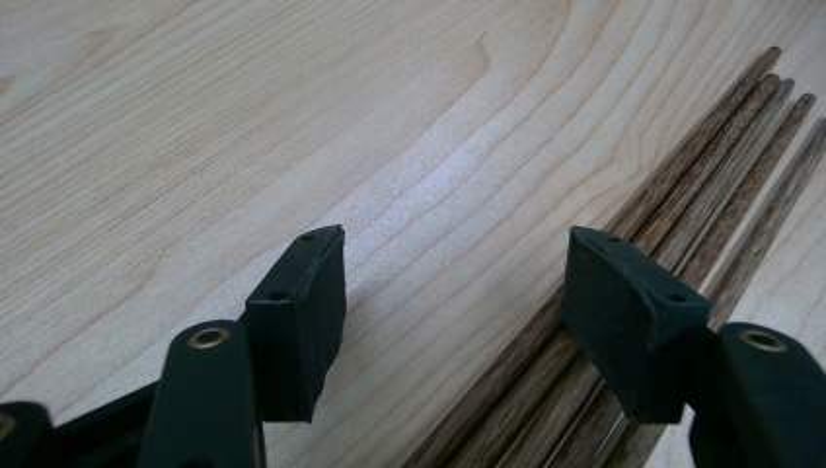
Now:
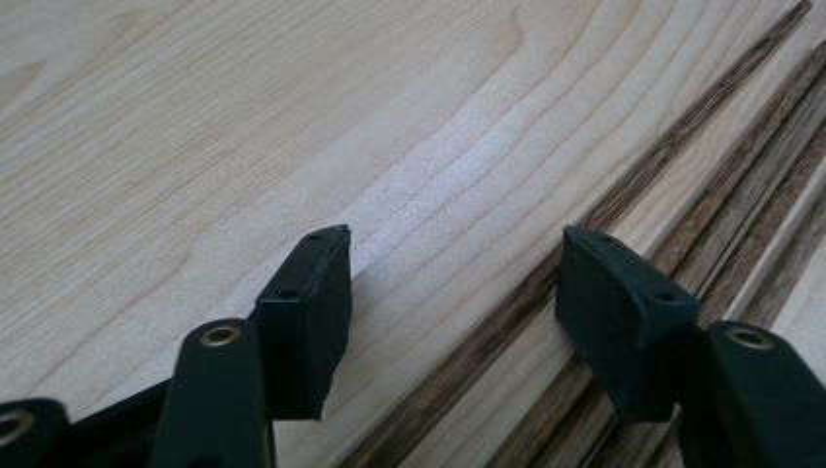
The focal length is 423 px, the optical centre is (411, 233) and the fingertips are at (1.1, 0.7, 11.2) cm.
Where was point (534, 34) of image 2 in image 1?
[500, 60]
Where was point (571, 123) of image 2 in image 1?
[532, 146]
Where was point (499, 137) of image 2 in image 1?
[463, 159]
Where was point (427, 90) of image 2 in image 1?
[395, 112]
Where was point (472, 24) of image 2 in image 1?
[440, 49]
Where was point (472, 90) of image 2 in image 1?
[438, 114]
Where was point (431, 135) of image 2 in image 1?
[396, 157]
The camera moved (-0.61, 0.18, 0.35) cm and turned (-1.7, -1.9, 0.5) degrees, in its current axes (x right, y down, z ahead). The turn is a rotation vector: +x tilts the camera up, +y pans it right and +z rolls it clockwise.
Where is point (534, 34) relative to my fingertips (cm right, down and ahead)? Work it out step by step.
In image 1: (500, 60)
Lens distortion: small
Corrected for the turn = (500, 60) rotated by (1.7, 1.9, -0.5) degrees = (514, 43)
Shift in x = 514 - 534 = -20 px
Pixels from centre = 514 - 411 = 103 px
Depth = (focal length * move right - pixels from centre * move ahead) / shift = (423 * (-0.61) - 103 * 0.35) / (-20) = (-258.03 - 36.05) / (-20) = -294.08 / (-20) = 14.7 cm
Right of the camera = (x - centre x) * depth / focal length = (534 - 411) * 14.7 / 423 = 4.3 cm
Down from the camera = (y - centre y) * depth / focal length = (34 - 233) * 14.7 / 423 = -6.9 cm
Offset = (right, down, depth) - fingertips = (4.3, -6.9, 14.7) - (1.1, 0.7, 11.2) = (3.2, -7.6, 3.5) cm
Would closing now pinch that exact spot? no
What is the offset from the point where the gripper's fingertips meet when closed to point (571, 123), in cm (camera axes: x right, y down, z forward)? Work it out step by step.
In image 1: (532, 146)
Lens distortion: small
Corrected for the turn = (532, 146) rotated by (1.7, 1.9, -0.5) degrees = (547, 131)
Shift in x = 547 - 571 = -24 px
Pixels from centre = 547 - 411 = 136 px
Depth = (focal length * move right - pixels from centre * move ahead) / shift = (423 * (-0.61) - 136 * 0.35) / (-24) = (-258.03 - 47.6) / (-24) = -305.63 / (-24) = 12.7 cm
Right of the camera = (x - centre x) * depth / focal length = (571 - 411) * 12.7 / 423 = 4.8 cm
Down from the camera = (y - centre y) * depth / focal length = (123 - 233) * 12.7 / 423 = -3.3 cm
Offset = (right, down, depth) - fingertips = (4.8, -3.3, 12.7) - (1.1, 0.7, 11.2) = (3.7, -4.0, 1.5) cm
Would closing now pinch that exact spot? no
